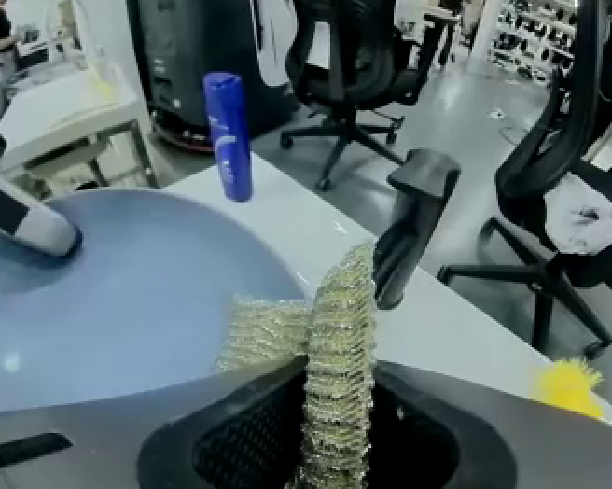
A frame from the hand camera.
The camera is separated from the point at <452, 252> by 1.020 meters.
From the viewpoint of this photo, the point at <471, 206> is 1.197 meters away.
From the viewpoint of this photo, the scrubber seen at <334, 381> is 0.086 meters away.
